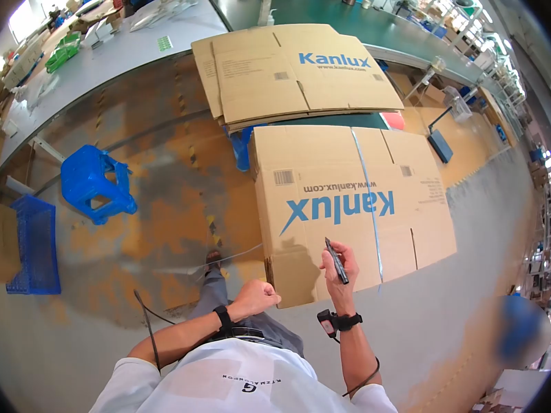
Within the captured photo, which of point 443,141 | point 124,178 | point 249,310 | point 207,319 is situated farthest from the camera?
point 443,141

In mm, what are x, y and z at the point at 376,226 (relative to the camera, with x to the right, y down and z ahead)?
(306, 59, 586)

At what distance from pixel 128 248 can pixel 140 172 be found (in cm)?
59.0

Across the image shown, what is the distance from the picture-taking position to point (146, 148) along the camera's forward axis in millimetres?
1450

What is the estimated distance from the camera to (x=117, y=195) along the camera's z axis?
3.542 ft

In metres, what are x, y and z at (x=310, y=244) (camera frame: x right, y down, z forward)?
(0.091, 0.098, 0.543)

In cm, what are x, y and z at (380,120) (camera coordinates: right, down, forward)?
(52.2, -42.7, 90.0)

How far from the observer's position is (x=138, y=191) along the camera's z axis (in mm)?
1352

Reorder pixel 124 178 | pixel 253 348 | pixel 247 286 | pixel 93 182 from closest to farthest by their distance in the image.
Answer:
pixel 253 348 < pixel 247 286 < pixel 93 182 < pixel 124 178

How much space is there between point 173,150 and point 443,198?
5.721 ft

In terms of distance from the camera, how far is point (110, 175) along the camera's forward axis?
1.245 m

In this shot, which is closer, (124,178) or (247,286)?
(247,286)

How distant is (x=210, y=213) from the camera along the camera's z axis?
4.632 feet

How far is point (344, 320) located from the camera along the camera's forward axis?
15.25 inches

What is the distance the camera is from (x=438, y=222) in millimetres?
633

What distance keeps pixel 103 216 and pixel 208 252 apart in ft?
2.600

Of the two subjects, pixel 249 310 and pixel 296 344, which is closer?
pixel 249 310

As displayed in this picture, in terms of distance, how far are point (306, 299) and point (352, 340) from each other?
6.75 inches

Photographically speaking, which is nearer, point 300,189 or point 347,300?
point 347,300

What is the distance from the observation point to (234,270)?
131.4 cm

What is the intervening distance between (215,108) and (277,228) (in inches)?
17.85

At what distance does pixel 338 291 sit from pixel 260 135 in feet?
1.568

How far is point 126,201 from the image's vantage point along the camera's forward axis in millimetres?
1156
